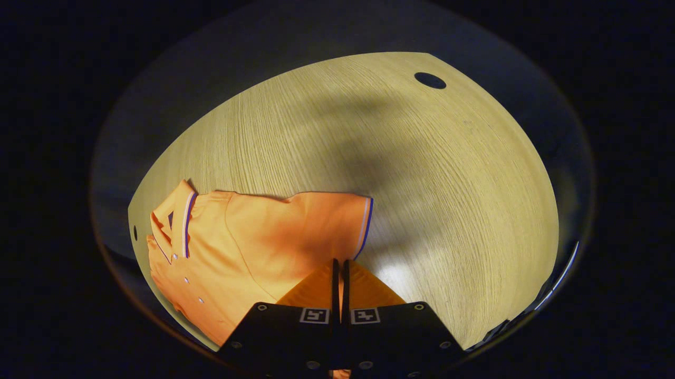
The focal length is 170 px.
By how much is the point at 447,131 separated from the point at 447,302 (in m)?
0.23

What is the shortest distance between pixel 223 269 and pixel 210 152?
0.19m

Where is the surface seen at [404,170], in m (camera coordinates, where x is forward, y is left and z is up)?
(0.157, -0.066, 0.027)

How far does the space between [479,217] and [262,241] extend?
231 millimetres

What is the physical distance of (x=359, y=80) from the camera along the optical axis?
19.7 centimetres

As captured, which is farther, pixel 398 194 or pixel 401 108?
pixel 401 108

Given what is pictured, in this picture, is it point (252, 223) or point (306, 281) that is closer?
point (306, 281)

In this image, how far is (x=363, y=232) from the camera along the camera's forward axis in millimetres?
147

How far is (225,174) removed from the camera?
0.598 ft

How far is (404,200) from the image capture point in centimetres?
15.1

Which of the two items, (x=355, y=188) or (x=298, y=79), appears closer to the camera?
(x=355, y=188)

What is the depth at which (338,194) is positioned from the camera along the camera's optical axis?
0.16 meters

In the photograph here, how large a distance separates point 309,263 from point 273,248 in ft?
0.13

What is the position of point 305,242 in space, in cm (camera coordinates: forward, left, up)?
(15.0, 3.1, -5.1)

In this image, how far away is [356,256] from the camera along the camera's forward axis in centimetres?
14.4

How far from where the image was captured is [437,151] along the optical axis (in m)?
0.16

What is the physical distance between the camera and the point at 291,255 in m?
0.15

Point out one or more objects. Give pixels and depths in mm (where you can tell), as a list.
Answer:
- orange shirt (248,247): 154 mm
- collar (176,224)
